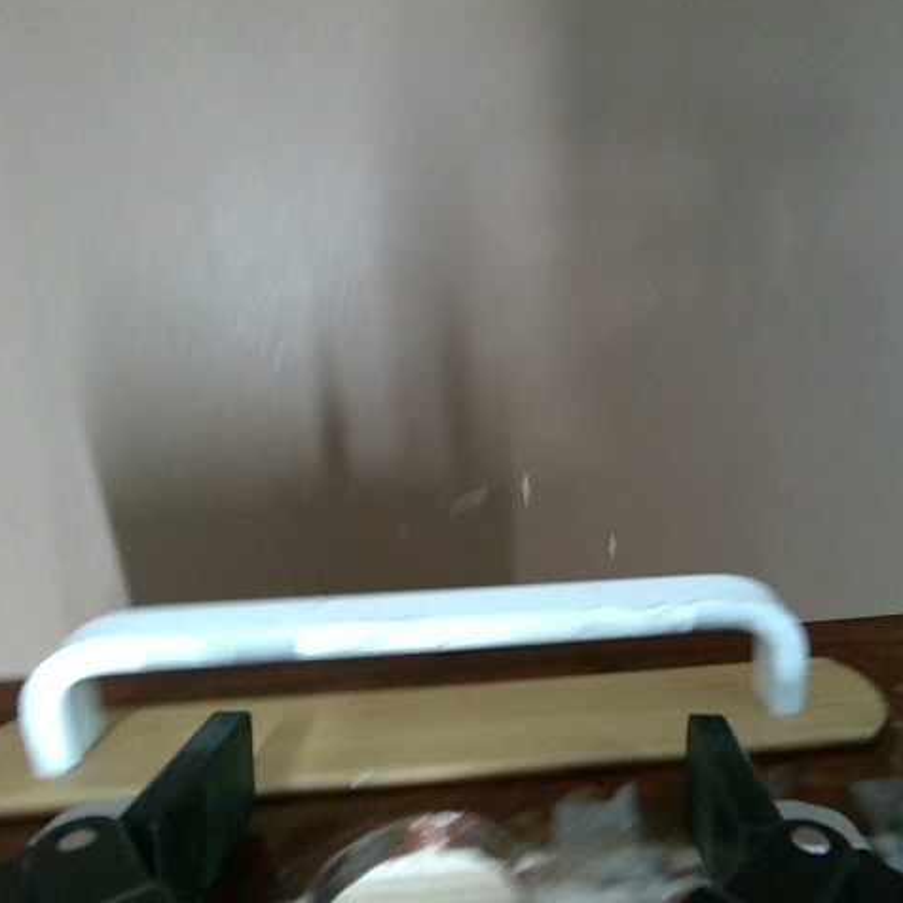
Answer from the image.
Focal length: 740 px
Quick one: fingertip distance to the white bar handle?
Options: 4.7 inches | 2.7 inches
2.7 inches
